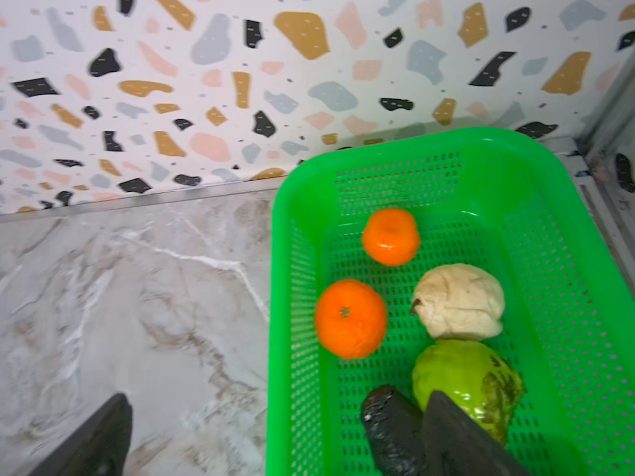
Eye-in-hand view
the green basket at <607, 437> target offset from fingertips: Right 9 inches / down 6 inches / forward 3 inches
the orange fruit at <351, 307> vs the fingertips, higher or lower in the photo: Higher
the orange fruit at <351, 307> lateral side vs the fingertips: Right
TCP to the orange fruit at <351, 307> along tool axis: 7 inches
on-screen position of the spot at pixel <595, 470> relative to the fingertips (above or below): Below
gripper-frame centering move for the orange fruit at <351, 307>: Right 3 inches / down 5 inches
